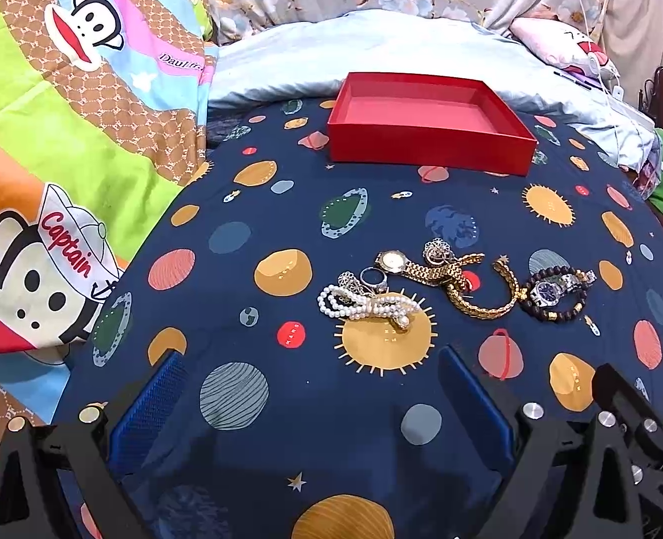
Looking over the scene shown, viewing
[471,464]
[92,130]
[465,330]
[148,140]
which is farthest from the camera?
[148,140]

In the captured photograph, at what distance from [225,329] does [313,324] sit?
6.4cm

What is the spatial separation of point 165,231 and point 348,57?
554 millimetres

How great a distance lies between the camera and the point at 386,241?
255 millimetres

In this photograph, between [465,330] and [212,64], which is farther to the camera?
[212,64]

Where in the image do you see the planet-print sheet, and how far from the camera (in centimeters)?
(259, 433), 16.0 centimeters

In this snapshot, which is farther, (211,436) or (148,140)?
(148,140)

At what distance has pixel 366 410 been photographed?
168 millimetres

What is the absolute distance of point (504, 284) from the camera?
217 millimetres

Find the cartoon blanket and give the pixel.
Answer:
[182,64]

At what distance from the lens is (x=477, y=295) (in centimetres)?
21.4

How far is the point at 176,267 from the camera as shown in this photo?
253 mm

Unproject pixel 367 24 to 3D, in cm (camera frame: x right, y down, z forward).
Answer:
(15.3, -90.0, 86.5)

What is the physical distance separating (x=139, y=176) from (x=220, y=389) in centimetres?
32.2

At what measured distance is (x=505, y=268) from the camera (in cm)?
21.7

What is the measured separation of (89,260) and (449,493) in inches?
15.46

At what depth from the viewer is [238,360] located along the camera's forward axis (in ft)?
0.634

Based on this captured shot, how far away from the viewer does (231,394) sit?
0.176 meters

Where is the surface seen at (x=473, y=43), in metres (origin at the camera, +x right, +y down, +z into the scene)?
(0.518, -0.775, 0.768)
